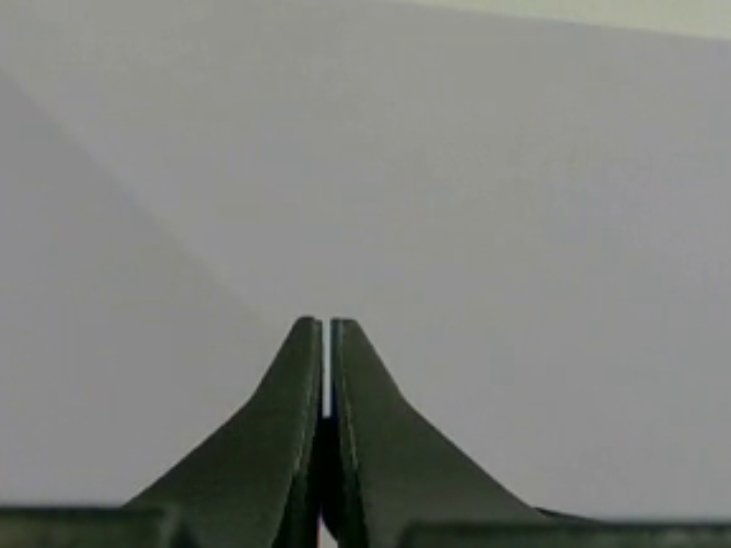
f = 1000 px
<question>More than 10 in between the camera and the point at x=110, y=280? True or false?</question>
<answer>True.</answer>
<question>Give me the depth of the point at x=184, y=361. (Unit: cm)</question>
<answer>74.7 cm.</answer>
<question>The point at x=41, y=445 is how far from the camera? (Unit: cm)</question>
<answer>74.9 cm.</answer>
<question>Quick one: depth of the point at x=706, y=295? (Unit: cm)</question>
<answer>75.6 cm.</answer>
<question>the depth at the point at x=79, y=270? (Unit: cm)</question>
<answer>73.6 cm.</answer>
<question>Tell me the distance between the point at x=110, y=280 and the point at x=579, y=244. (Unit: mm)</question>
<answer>351 mm.</answer>
